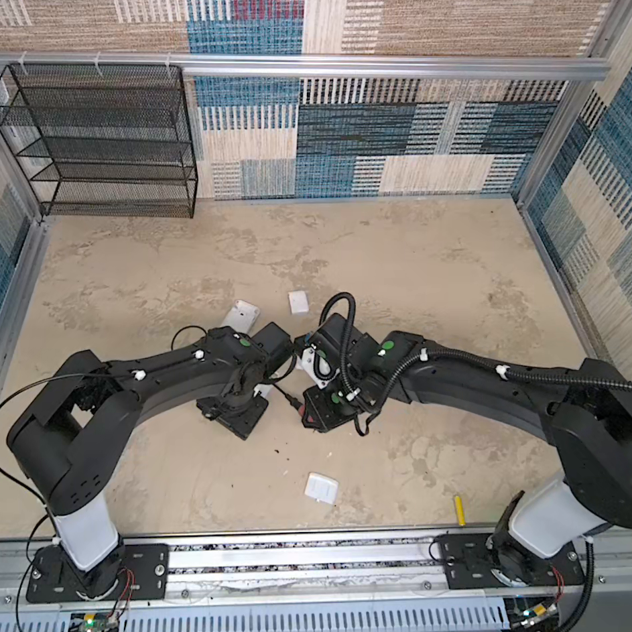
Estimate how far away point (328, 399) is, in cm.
75.5
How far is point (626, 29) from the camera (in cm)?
91.7
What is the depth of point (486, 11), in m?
0.925
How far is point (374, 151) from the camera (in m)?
1.181
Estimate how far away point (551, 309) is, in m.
1.050
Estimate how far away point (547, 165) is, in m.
1.173
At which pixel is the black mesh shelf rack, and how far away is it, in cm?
(92, 141), 112.5 cm
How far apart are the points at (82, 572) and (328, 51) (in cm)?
92.6
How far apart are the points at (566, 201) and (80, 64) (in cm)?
104.1
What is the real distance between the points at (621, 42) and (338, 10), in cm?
52.6
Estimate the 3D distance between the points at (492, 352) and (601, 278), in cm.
26.8
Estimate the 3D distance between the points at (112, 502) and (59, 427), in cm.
40.5
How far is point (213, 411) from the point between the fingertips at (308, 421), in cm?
16.5
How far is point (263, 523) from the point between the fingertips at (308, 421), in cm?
16.9
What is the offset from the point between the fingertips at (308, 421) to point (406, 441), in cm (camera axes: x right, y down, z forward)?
17.0, 4.2, 2.5
